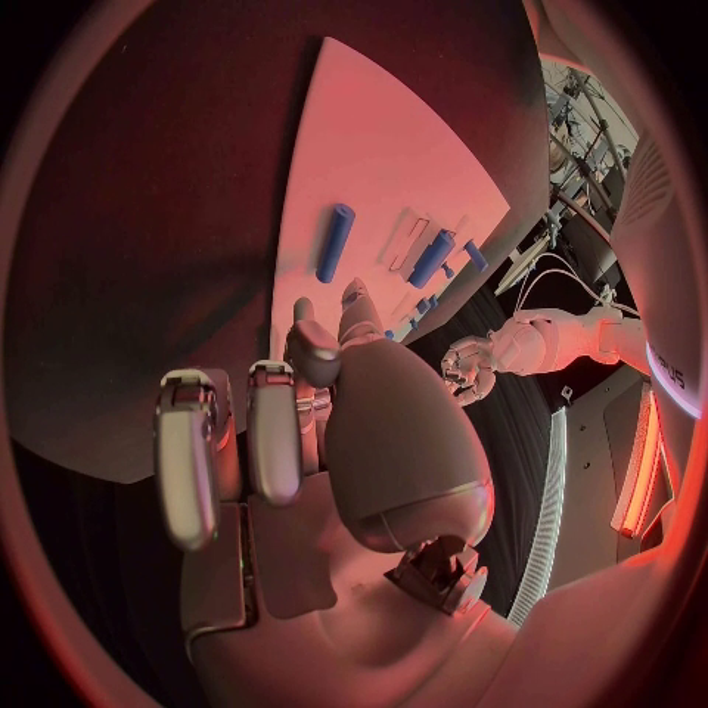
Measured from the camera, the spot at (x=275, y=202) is 9.6 cm away.
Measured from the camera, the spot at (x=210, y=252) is 9.3 cm away.
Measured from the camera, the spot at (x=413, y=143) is 10.1 cm away.
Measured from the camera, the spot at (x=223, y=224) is 8.7 cm away.
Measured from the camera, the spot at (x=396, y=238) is 17.0 cm away.
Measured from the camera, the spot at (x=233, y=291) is 12.4 cm away.
